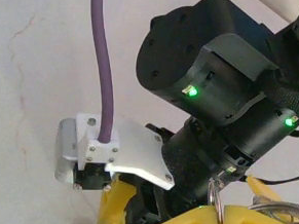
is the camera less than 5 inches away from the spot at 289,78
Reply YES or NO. NO
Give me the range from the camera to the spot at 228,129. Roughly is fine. about 11 inches
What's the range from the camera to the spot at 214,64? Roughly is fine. about 9 inches
